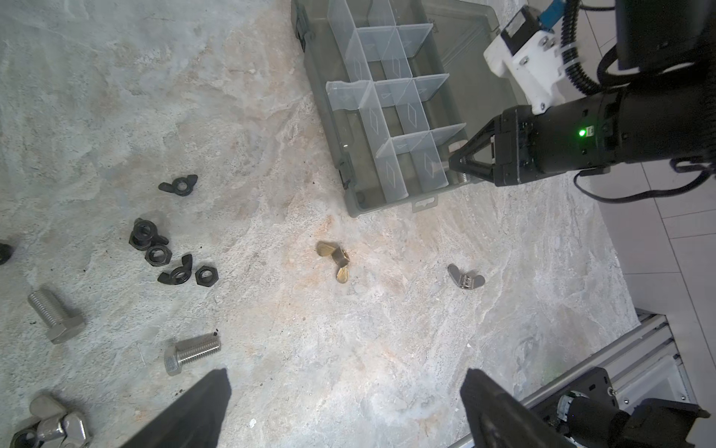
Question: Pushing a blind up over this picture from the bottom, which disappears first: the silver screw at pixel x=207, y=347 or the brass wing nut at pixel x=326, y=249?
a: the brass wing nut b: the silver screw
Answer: b: the silver screw

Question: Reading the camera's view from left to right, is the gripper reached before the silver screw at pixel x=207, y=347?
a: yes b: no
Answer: b: no

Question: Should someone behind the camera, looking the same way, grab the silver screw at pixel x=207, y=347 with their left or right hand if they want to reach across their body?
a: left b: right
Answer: b: right

